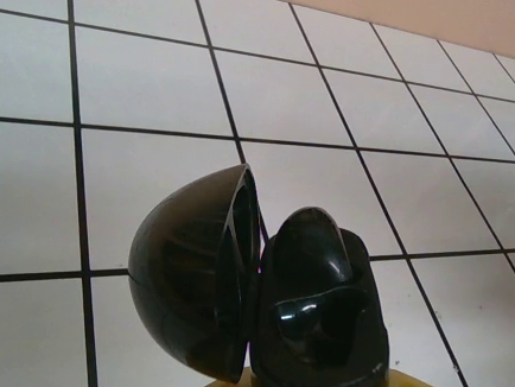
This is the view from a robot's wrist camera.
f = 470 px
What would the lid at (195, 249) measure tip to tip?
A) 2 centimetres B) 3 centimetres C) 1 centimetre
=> B
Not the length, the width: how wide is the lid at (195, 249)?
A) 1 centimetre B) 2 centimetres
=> B
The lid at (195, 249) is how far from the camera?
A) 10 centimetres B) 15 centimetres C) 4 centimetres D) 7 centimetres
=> D
